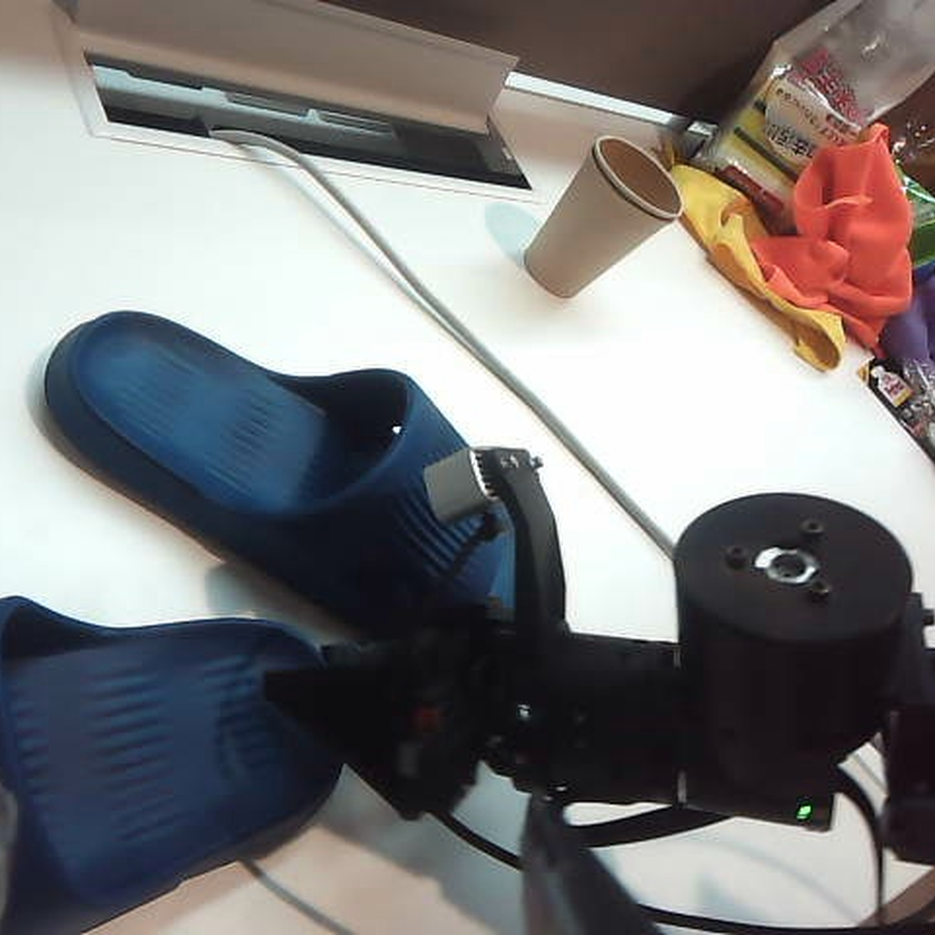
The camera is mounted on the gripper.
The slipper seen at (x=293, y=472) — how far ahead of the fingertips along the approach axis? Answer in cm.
31.4 cm or so.
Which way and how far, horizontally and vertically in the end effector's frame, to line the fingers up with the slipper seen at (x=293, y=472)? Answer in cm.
You'd move 2.0 cm to the left and 13.2 cm down.
